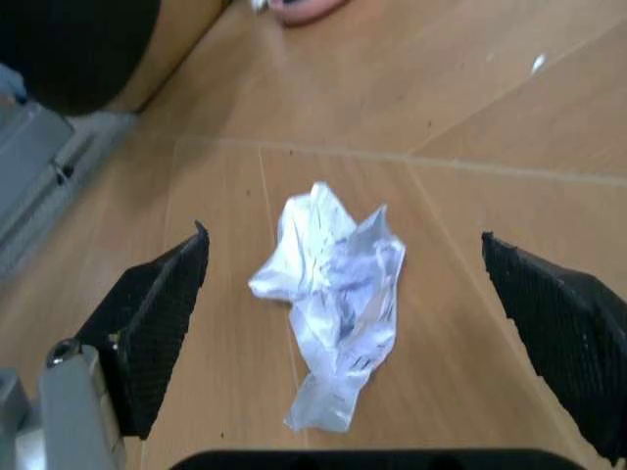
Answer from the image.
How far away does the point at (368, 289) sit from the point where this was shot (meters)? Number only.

0.224

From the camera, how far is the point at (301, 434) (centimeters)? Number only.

22.2

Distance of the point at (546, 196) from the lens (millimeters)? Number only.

231

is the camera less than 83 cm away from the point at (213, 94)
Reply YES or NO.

YES.

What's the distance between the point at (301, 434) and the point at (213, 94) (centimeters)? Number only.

47.8

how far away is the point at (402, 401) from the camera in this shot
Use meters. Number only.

0.206

